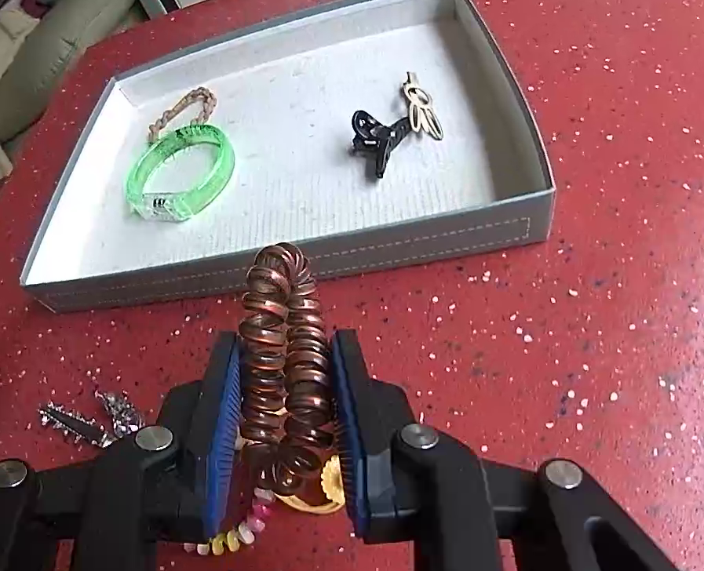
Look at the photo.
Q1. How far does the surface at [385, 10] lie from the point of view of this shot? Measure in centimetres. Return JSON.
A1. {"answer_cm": 30.8}

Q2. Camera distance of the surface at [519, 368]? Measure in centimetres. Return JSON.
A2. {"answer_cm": 18.7}

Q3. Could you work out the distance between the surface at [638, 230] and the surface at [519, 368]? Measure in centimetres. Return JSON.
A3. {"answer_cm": 8.9}

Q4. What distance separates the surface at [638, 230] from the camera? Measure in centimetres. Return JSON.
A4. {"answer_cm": 20.0}

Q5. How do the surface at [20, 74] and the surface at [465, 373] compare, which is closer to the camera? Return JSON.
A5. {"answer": "surface at [465, 373]"}

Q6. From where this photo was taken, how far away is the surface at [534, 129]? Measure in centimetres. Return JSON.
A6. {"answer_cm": 19.8}

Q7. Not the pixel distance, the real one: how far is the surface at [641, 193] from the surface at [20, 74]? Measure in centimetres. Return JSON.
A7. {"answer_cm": 110.7}

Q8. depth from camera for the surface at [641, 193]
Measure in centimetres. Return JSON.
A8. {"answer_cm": 20.8}

